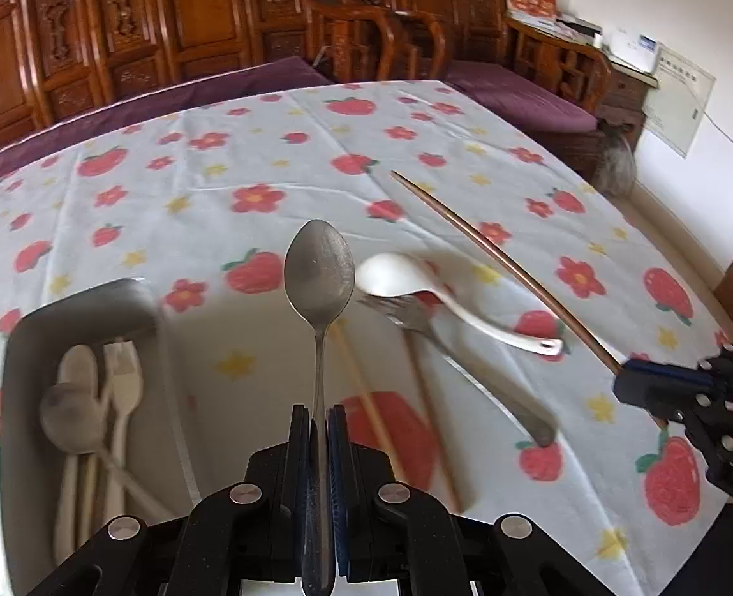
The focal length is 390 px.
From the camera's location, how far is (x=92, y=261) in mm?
308

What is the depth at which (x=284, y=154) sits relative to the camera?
0.45m

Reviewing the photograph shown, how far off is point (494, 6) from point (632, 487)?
1.69 meters

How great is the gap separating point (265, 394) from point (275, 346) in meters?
0.04

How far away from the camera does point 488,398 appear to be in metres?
0.26

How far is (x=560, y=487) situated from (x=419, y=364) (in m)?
0.13

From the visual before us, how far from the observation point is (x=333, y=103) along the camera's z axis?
22.49 inches

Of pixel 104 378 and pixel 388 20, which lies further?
pixel 388 20

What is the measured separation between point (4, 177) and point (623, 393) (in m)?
0.82

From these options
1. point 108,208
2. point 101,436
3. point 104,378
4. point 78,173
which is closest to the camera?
point 101,436

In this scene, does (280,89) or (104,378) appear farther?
(280,89)

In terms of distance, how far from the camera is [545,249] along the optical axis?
0.37m

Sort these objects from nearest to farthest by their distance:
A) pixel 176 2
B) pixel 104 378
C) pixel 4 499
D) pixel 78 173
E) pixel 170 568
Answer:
pixel 170 568 < pixel 4 499 < pixel 104 378 < pixel 78 173 < pixel 176 2

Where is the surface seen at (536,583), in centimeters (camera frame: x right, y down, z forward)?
(3.1, 4.8, 5.0)

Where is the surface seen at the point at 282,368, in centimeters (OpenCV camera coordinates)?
(-5.6, 4.7, 25.7)

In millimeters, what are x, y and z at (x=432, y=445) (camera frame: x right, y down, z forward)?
(43, 91, 230)

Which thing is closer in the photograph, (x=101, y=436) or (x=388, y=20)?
(x=101, y=436)

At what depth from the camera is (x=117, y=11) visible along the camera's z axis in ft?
2.50

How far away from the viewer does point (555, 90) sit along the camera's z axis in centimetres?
116.5

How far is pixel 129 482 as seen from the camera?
18.2 cm

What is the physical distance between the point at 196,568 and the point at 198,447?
182 mm

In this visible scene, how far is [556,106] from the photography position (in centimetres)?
99.3

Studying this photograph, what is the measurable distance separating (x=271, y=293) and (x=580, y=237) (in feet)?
1.11
